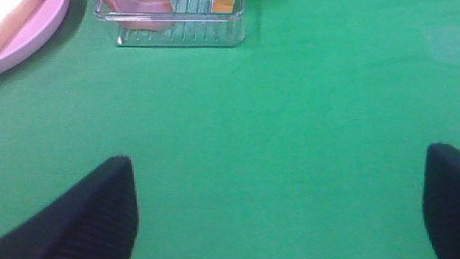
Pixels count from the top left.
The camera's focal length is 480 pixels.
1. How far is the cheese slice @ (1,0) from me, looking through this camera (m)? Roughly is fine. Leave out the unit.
0.46
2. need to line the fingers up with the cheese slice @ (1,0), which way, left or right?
left
